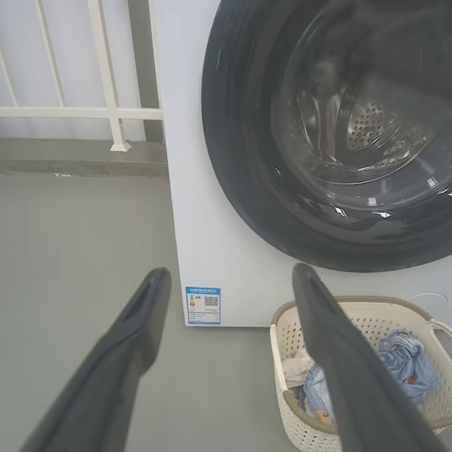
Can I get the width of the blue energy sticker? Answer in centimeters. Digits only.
6.1
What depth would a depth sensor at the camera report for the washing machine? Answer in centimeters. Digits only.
45.3
